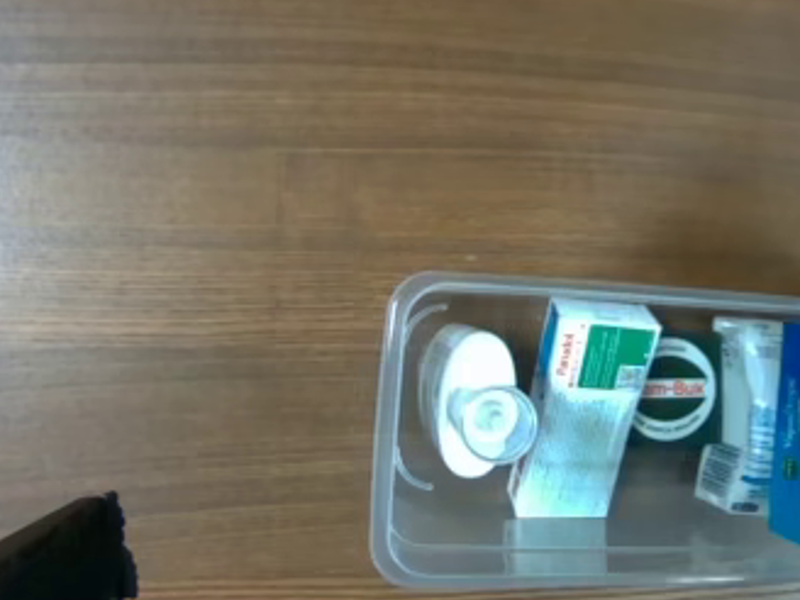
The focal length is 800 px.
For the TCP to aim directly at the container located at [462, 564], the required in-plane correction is 2.8 centimeters to the left and 26.7 centimeters down.
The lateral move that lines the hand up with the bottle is 1.5 centimeters to the left.
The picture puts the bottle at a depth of 34.6 centimeters.
